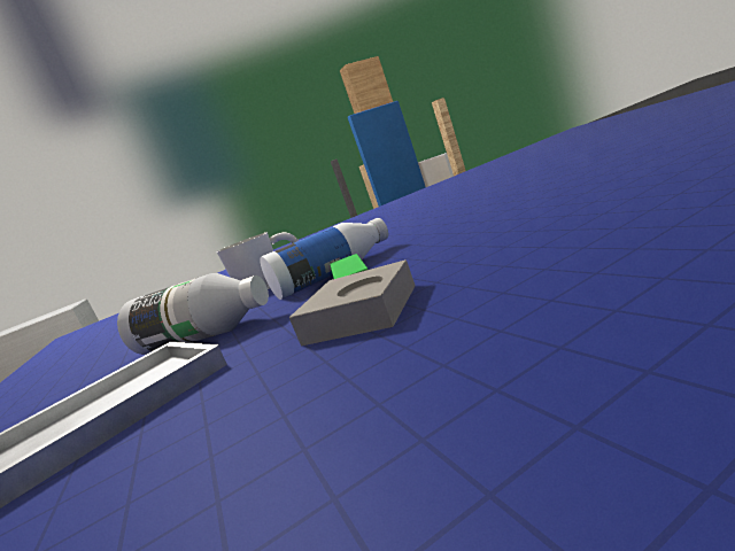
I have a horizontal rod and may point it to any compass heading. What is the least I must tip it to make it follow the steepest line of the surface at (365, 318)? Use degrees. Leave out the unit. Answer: 90
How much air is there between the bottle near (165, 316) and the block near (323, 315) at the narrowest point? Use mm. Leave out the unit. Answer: 78
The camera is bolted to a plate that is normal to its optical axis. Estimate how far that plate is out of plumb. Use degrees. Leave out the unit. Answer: 13
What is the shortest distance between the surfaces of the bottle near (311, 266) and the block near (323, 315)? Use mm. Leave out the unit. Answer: 102
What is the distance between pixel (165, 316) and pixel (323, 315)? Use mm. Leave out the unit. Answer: 197
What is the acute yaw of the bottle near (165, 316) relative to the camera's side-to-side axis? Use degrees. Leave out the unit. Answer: 12
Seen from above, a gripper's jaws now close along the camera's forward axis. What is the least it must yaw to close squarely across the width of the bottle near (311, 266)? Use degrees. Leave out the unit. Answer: 30
